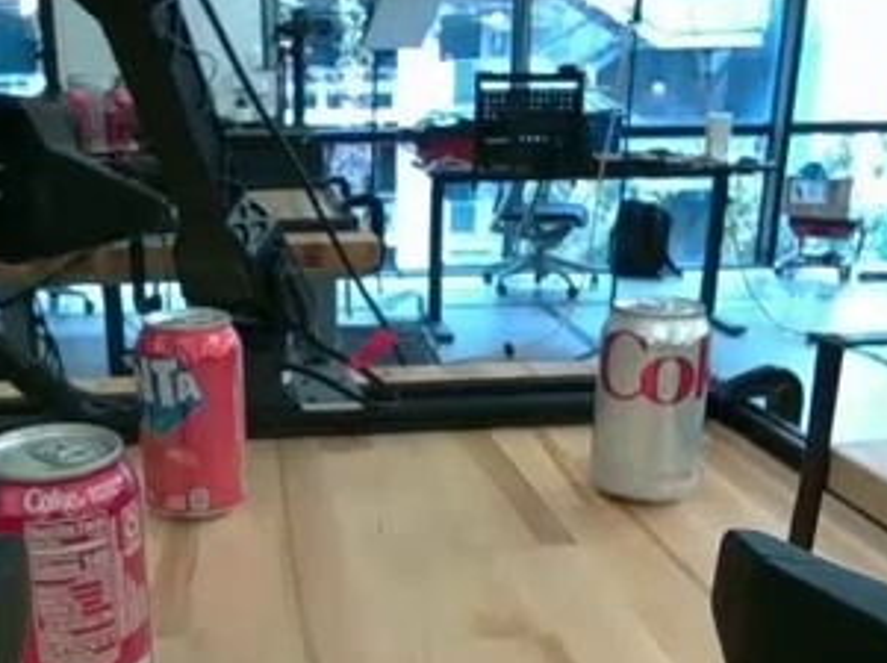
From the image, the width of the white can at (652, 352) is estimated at 0.065 m.
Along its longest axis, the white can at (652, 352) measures 0.130 m.
